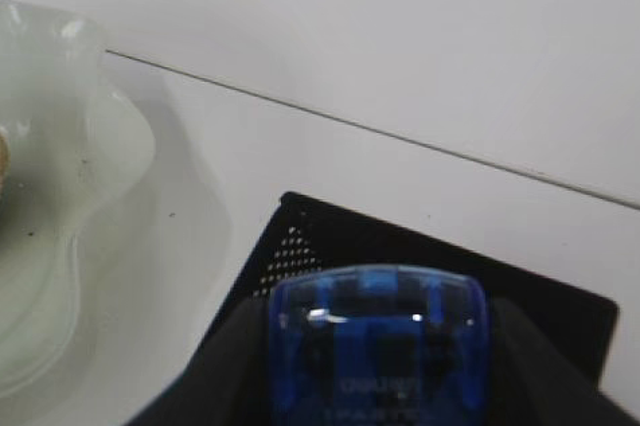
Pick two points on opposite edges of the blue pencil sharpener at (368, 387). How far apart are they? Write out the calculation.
Actual size ≈ 3.3 cm
Endpoints: (272, 387), (486, 387)
Size in pixels = 486 − 272 = 214 px
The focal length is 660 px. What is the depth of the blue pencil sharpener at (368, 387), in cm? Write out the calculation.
Distance = focal length × actual size / size in pixels = 660 × 3.3 / 214 = 10.2 cm
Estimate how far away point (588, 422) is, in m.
0.08
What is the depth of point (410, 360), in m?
0.10
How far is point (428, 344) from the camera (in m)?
0.10
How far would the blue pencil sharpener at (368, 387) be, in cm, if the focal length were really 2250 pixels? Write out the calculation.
Distance = focal length × actual size / size in pixels = 2250 × 3.3 / 214 = 34.7 cm
